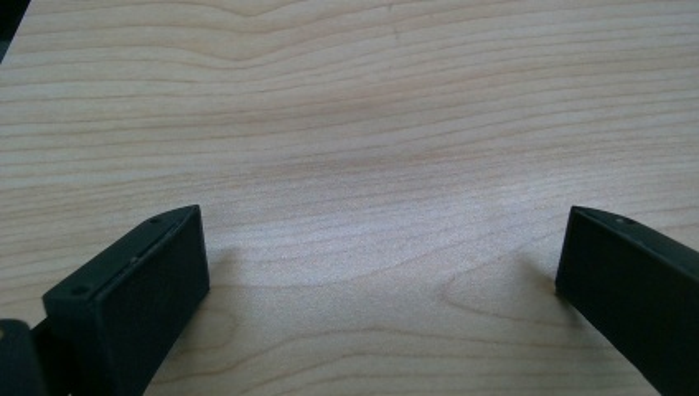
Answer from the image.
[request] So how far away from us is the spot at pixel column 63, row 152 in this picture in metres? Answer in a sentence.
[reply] In camera coordinates, the spot at pixel column 63, row 152 has a depth of 0.12 m.
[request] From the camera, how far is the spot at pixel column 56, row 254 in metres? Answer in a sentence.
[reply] The depth of the spot at pixel column 56, row 254 is 0.10 m.
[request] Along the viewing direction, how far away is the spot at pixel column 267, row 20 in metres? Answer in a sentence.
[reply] The camera's distance to the spot at pixel column 267, row 20 comes out to 0.14 m.
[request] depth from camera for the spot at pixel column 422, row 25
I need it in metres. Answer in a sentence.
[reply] The spot at pixel column 422, row 25 lies at roughly 0.14 m from the camera.
